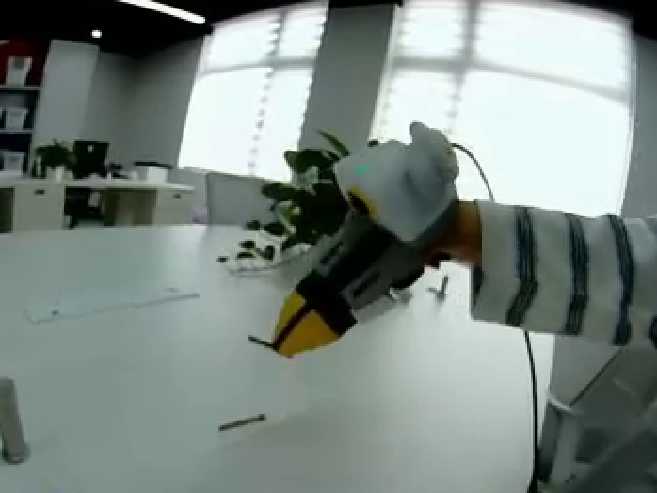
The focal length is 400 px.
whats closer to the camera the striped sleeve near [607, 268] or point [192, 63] the striped sleeve near [607, 268]
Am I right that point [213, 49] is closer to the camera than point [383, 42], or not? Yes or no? no
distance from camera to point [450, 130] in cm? about 257 centimeters
